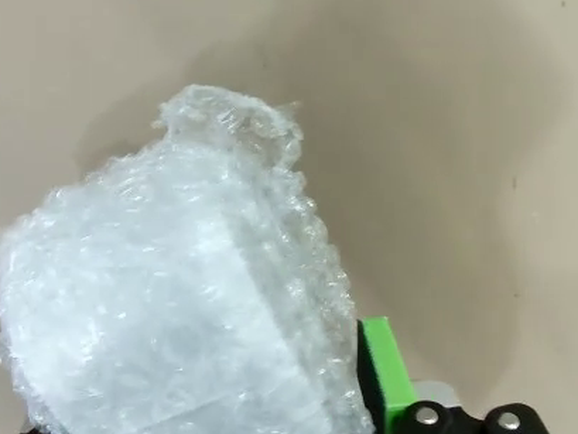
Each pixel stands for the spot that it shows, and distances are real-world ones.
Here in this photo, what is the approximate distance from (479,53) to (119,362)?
12.6 cm

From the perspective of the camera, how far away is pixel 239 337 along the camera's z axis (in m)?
0.090

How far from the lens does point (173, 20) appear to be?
0.135m

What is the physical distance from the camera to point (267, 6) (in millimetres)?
135

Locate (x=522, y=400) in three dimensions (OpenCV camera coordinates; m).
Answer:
(0.097, 0.075, 0.187)

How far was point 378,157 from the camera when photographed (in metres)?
0.151

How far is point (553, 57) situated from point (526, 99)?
1.7 cm

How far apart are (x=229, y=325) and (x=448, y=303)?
0.103 meters

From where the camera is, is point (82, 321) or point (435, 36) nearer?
point (82, 321)

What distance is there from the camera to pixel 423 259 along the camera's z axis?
0.534 ft

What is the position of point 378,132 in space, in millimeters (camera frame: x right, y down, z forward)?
(26, -25, 148)

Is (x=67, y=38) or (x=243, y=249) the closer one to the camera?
(x=243, y=249)

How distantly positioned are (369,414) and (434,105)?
3.50 inches

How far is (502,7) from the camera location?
13.5 centimetres

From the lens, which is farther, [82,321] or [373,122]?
[373,122]

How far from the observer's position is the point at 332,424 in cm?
9.5

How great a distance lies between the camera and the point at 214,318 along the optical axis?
89mm

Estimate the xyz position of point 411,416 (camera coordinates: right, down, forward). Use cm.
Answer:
(2.7, 4.2, 10.1)

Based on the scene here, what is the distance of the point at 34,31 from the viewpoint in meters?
0.134

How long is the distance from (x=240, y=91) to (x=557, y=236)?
11.6cm

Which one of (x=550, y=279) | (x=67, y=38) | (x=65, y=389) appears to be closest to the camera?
(x=65, y=389)

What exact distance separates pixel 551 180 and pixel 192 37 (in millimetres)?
121

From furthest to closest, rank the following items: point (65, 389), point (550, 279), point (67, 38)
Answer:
point (550, 279) → point (67, 38) → point (65, 389)
